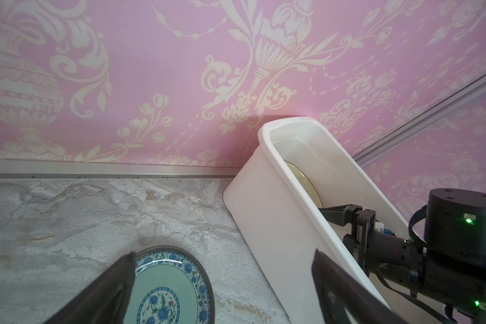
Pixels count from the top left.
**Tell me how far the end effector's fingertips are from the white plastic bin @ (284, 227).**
20.8 centimetres

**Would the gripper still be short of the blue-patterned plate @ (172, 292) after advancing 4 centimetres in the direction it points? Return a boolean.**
true

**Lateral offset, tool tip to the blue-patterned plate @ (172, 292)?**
left: 7.1 centimetres

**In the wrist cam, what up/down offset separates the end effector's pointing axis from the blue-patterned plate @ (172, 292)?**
down: 18.8 centimetres

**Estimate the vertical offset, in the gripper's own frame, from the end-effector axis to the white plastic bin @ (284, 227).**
down: 12.3 centimetres

